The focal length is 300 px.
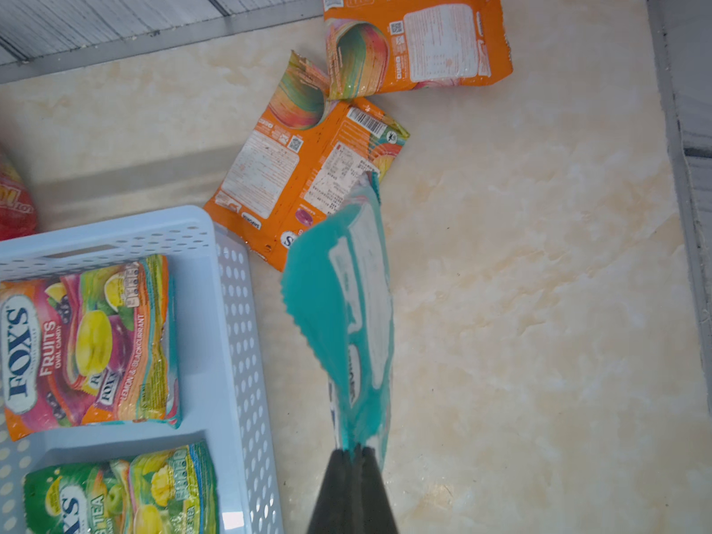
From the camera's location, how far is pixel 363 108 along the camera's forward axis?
0.29m

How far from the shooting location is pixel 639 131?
0.28m

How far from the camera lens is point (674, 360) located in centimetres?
26.7

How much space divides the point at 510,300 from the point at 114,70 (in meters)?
0.46

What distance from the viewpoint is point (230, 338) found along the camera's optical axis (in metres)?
0.22

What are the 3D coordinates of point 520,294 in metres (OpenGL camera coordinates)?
(0.153, -0.025, -0.279)

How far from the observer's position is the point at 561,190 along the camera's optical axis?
0.28m

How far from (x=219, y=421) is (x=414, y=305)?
21.5cm

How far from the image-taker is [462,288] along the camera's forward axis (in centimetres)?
28.3

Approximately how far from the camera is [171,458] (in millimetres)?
263

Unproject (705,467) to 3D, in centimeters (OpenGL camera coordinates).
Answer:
(31.0, -16.5, -25.9)

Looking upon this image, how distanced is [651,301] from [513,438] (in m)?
0.17

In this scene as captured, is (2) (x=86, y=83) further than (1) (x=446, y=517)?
Yes

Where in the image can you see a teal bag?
(343, 300)

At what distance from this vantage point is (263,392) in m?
0.26

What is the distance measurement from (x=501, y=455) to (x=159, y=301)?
1.101 ft

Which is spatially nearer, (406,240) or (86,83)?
(406,240)

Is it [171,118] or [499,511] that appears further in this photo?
[171,118]
